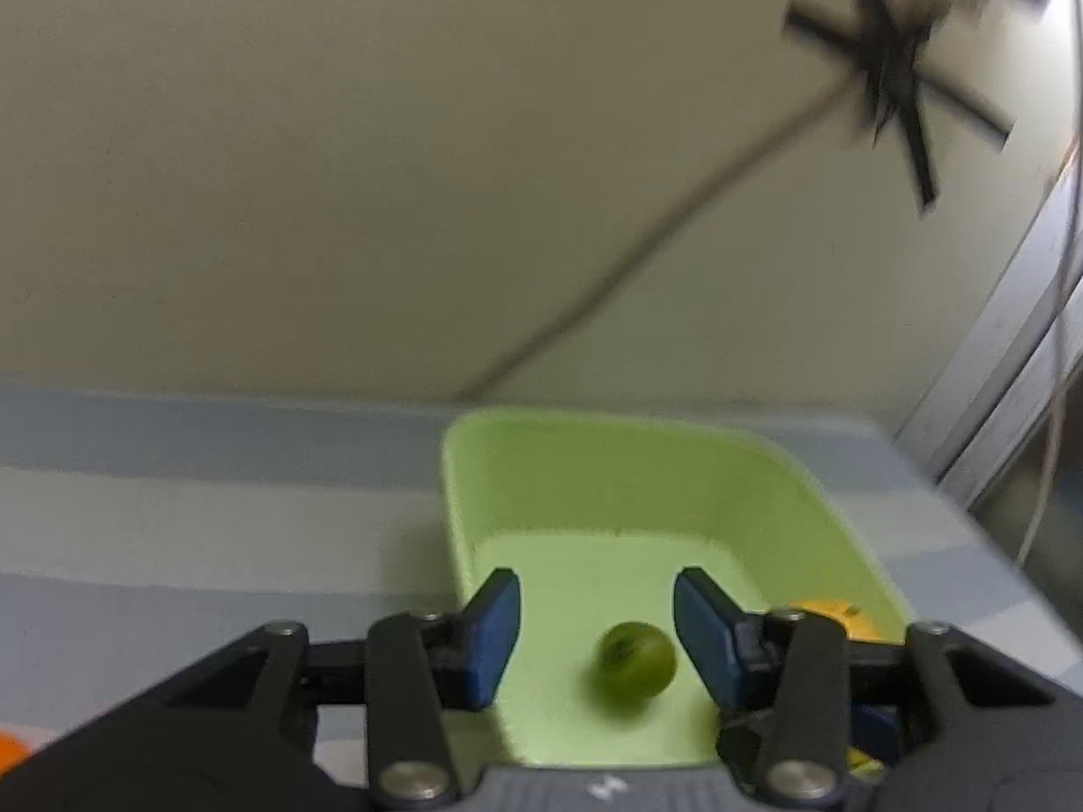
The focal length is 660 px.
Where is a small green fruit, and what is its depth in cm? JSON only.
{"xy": [634, 662], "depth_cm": 22.5}
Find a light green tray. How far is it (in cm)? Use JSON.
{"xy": [663, 478], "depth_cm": 31.0}
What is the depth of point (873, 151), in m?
0.362
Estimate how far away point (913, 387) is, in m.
0.558
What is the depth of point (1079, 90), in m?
0.231
